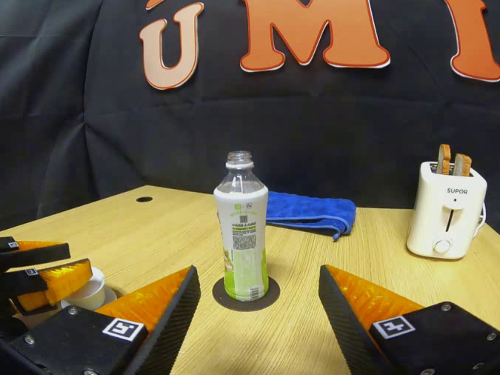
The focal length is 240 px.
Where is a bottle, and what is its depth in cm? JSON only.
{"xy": [242, 190], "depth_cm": 23.3}
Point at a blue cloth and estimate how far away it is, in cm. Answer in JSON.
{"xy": [295, 210], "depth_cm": 50.3}
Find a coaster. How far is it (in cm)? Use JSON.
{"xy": [242, 307], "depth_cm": 26.0}
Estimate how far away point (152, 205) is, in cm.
64.2
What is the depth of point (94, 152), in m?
0.846
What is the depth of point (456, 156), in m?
0.338
